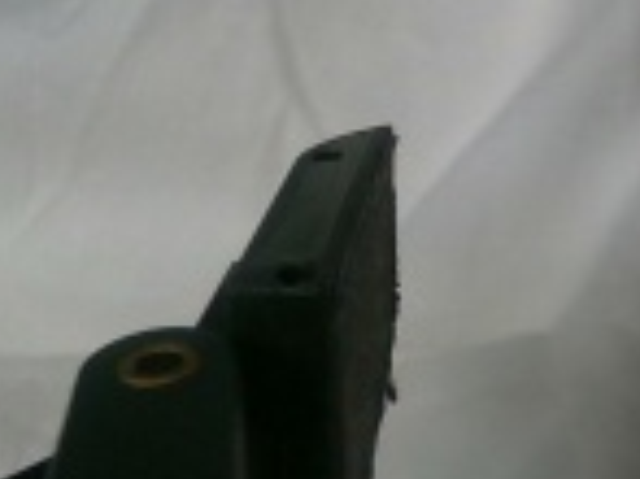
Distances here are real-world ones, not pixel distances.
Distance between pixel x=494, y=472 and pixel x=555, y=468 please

0.5 in

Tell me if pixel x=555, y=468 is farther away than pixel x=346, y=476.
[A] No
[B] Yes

B

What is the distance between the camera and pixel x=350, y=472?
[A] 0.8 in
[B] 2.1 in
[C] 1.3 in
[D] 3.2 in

D

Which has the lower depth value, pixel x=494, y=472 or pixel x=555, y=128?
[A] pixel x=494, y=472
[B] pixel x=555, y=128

A

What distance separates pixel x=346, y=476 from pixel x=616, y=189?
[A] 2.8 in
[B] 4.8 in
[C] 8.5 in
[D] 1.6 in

B

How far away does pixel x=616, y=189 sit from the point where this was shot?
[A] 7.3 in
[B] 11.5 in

A

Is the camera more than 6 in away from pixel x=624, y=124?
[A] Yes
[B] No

A

